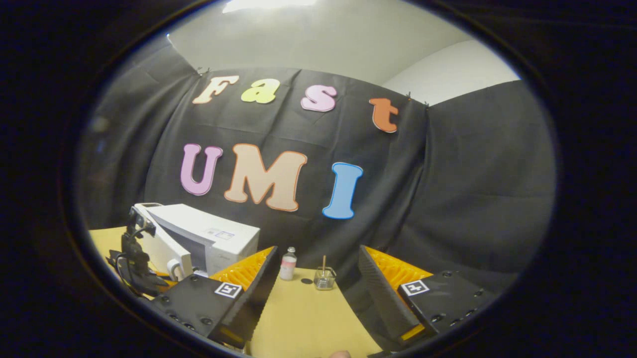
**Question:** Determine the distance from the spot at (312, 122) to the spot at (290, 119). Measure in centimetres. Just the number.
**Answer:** 11.4

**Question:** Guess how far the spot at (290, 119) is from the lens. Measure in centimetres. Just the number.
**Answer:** 76.3

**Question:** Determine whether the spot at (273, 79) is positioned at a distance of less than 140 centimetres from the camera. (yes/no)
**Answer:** Yes.

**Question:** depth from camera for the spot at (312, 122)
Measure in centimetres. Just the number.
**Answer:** 77.5

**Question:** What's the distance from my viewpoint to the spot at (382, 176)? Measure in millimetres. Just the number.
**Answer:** 803

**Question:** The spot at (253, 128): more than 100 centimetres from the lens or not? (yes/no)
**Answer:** No.

